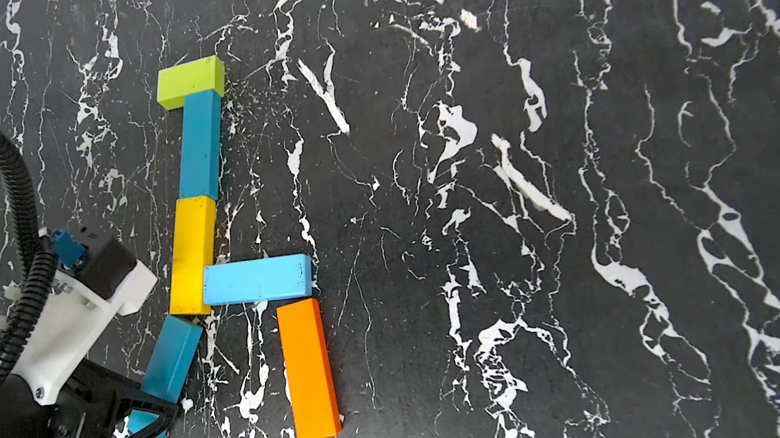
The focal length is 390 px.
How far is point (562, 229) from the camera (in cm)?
24.9
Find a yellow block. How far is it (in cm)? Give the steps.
Location: (195, 211)
Edge pixels: (189, 314), (195, 197)
Span in pixels = √((195 - 189)² + (314 - 197)²) = 117 px
Real span ≈ 9.0 cm
Distance = focal length · real span / span in pixels = 390 · 9.0 / 117 = 30.0 cm
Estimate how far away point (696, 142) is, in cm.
23.3
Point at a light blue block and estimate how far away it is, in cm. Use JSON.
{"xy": [265, 279], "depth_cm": 29.4}
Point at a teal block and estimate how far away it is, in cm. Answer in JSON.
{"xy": [180, 335], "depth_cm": 30.8}
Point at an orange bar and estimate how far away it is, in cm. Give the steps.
Location: (300, 320)
Edge pixels: (286, 374), (329, 366)
Span in pixels = √((329 - 286)² + (374 - 366)²) = 44 px
Real span ≈ 3.2 cm
Distance = focal length · real span / span in pixels = 390 · 3.2 / 44 = 28.4 cm
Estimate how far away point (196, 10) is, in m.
0.375
